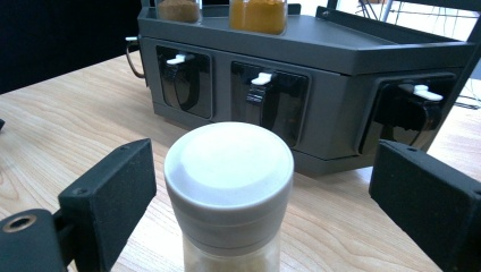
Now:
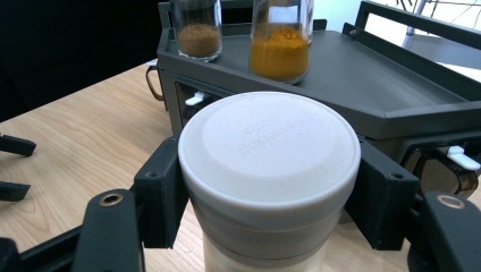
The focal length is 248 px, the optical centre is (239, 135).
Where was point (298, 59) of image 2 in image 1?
[275, 14]
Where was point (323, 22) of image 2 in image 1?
[298, 6]
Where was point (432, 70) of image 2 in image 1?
[397, 33]
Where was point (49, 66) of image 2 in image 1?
[18, 67]
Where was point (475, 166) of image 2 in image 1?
[438, 97]
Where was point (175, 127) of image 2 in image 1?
[155, 98]
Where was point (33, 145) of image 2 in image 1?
[1, 122]
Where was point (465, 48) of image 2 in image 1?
hidden
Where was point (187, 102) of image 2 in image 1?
[168, 62]
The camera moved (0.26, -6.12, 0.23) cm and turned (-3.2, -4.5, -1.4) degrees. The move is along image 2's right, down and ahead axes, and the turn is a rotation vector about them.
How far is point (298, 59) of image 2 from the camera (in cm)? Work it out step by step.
Match in image 1: (275, 14)
Lens distortion: small
Corrected for the turn = (275, 14) rotated by (3.2, 4.5, 1.4) degrees = (300, -4)
Shift in y = -4 - 59 = -63 px
Pixels from centre = -4 - 135 = -139 px
Depth = (focal length * move down - pixels from centre * move ahead) / shift = (248 * (-6.12) - (-139) * 0.23) / (-63) = (-1517.76 - (-31.97)) / (-63) = -1485.79 / (-63) = 23.6 cm
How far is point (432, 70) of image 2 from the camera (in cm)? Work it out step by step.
Match in image 1: (397, 33)
Lens distortion: small
Corrected for the turn = (397, 33) rotated by (3.2, 4.5, 1.4) degrees = (433, 14)
Shift in y = 14 - 70 = -56 px
Pixels from centre = 14 - 135 = -121 px
Depth = (focal length * move down - pixels from centre * move ahead) / shift = (248 * (-6.12) - (-121) * 0.23) / (-56) = (-1517.76 - (-27.83)) / (-56) = -1489.93 / (-56) = 26.6 cm
